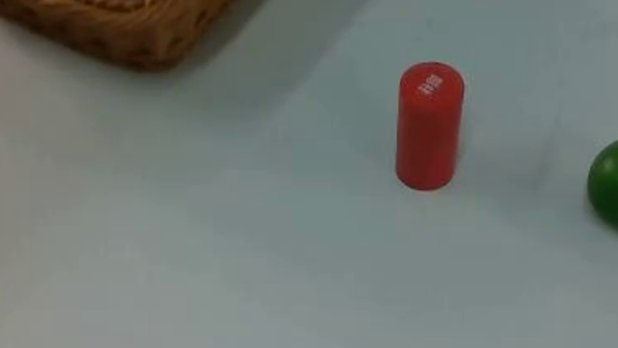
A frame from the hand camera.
width across the red cylinder at (430, 87) (meters) ... 0.028
